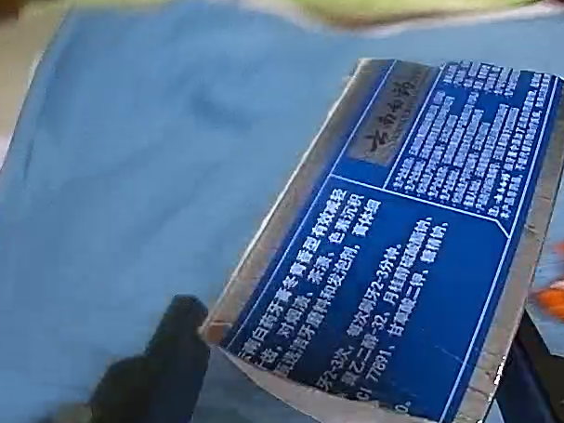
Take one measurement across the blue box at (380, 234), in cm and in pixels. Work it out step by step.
Actual span ~ 5.4 cm
Edge pixels: (278, 200), (529, 285)
Span in the image = sqrt((529 - 278)**2 + (285 - 200)**2) = 265 px
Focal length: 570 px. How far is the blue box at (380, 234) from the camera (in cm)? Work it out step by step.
Distance from the camera = focal length * actual span / span in the image = 570 * 5.4 / 265 = 11.6 cm
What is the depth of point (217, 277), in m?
0.379
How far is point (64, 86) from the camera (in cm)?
56.8
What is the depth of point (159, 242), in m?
0.413
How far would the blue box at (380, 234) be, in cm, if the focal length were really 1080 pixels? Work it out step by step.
Distance from the camera = focal length * actual span / span in the image = 1080 * 5.4 / 265 = 22.0 cm
